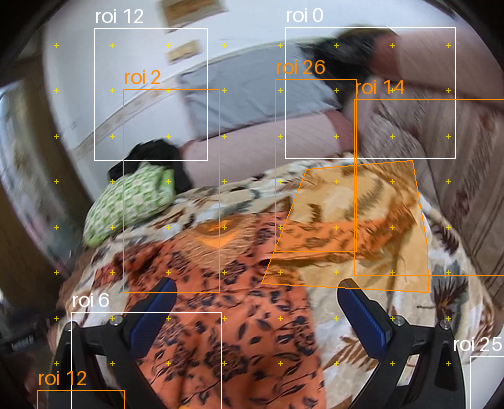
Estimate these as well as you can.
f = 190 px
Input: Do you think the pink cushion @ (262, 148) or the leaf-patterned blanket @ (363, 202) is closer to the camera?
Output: The leaf-patterned blanket.
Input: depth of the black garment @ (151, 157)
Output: 74.6 cm.
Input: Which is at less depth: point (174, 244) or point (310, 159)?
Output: Point (174, 244).
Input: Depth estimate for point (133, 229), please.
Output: 69.1 cm.
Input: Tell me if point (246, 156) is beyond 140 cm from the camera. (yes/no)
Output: No.
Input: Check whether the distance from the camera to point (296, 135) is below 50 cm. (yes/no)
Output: No.
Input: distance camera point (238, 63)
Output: 63.9 cm.
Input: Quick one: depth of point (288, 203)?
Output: 55.8 cm.
